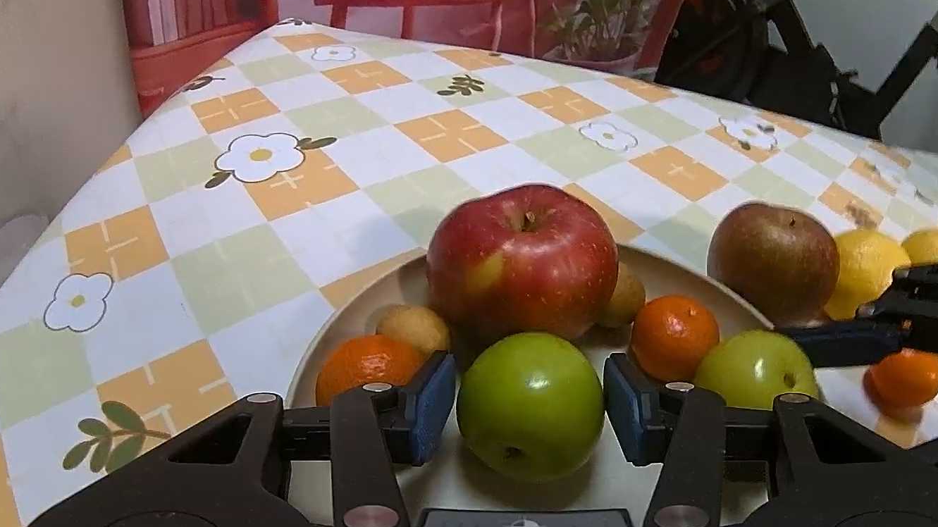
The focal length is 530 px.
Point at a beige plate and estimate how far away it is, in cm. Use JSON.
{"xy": [456, 480], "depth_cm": 15.7}
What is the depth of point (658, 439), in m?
0.104
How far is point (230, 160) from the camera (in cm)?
27.4
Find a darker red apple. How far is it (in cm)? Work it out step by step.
Pixel: (526, 257)
Endpoints: (427, 265), (618, 259)
Span in the image = sqrt((618 - 427)**2 + (265 - 259)**2) = 191 px
Actual span ~ 6.6 cm
Depth = focal length * actual span / span in the image = 530 * 6.6 / 191 = 18.3 cm
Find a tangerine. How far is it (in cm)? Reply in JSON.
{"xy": [675, 330], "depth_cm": 19.1}
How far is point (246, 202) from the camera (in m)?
0.249
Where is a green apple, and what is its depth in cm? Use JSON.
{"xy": [530, 397], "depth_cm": 13.6}
